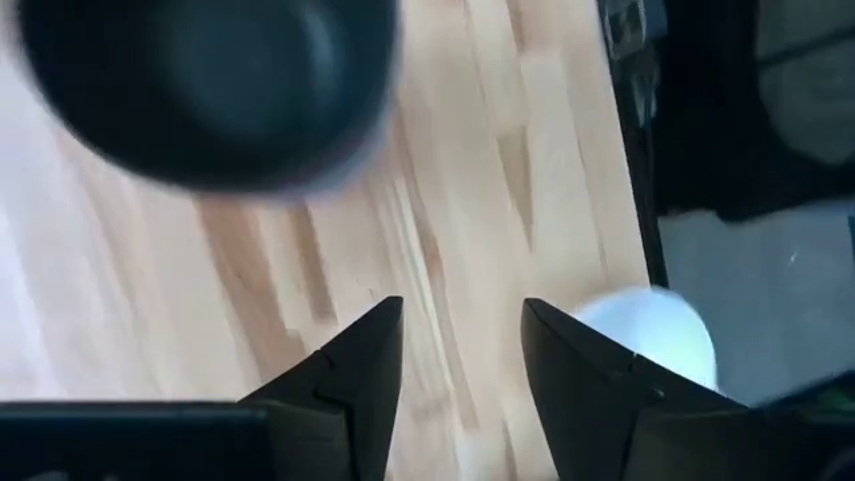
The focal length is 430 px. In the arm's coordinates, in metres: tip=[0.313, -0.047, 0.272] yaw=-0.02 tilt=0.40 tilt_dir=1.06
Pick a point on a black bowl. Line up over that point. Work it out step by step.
Black bowl: at (221, 92)
Going straight down, the gripper lands at: (380, 266)
Gap right in the picture ≈ -0.100 m
Gap up in the picture ≈ 0.104 m
Picture right, in the arm's axes = (cos(yaw), sin(yaw)) = (cos(-0.02), sin(-0.02)) = (1.000, -0.020)
Picture up, in the arm's axes = (-sin(yaw), cos(yaw)) = (0.020, 1.000)
Move = gap right × picture right + gap up × picture up = -0.100 × (1.000, -0.020) + 0.104 × (0.020, 1.000) = (-0.098, 0.106) m
Target = tip + move = (0.313, -0.047) + (-0.098, 0.106) = (0.215, 0.059) m
Distance to move = √((-0.098)² + 0.106²) = 0.144 m
Lined up before the move (within 0.02 m)? 0.144 ≥ 0.02, so no
